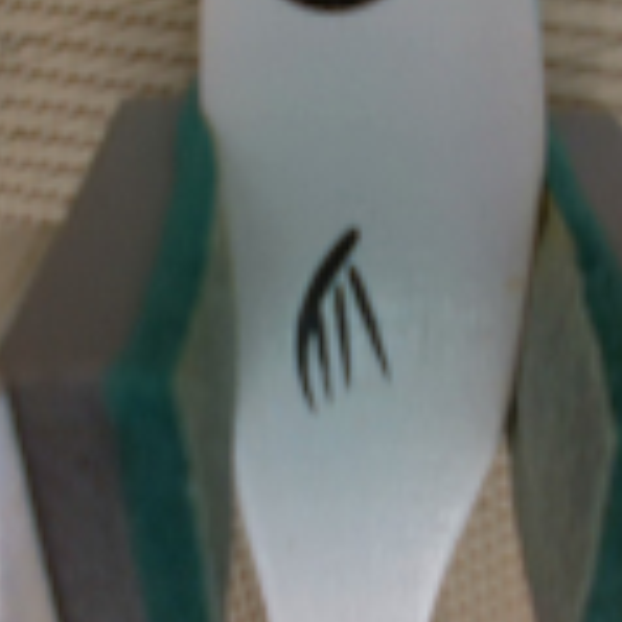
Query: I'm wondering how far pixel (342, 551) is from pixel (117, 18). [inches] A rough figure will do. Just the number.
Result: 2
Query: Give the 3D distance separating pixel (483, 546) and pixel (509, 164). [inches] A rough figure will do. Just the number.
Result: 2
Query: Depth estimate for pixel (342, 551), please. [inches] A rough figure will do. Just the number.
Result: 3
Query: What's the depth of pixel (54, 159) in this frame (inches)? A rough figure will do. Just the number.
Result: 3
